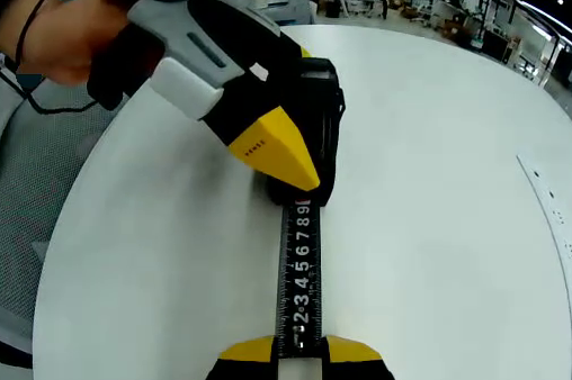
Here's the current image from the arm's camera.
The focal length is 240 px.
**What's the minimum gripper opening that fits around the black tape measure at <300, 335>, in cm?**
2.3 cm.

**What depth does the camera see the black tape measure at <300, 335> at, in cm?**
11.4 cm.

